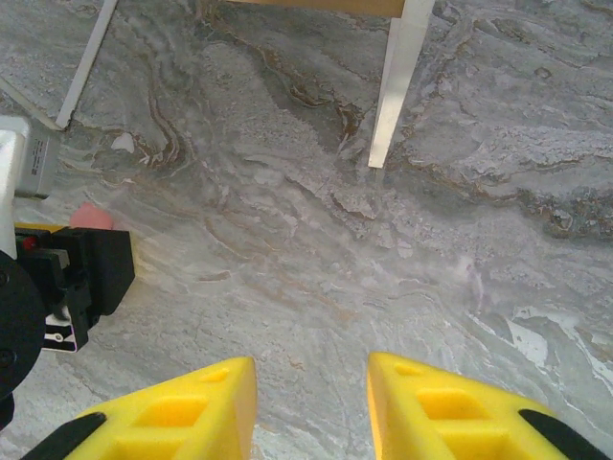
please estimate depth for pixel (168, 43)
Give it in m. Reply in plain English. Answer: Pixel (168, 43) is at a depth of 0.355 m.
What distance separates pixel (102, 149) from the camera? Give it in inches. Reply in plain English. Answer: In this image, the depth of pixel (102, 149) is roughly 12.9 in.
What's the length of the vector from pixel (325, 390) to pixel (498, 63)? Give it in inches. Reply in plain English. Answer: Pixel (325, 390) and pixel (498, 63) are 12.4 in apart.
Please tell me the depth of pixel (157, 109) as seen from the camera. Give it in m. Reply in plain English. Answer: The distance from the camera to pixel (157, 109) is 0.335 m.
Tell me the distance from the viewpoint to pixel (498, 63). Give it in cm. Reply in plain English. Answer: Pixel (498, 63) has a depth from the camera of 33.4 cm.
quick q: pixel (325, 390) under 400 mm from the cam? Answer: yes
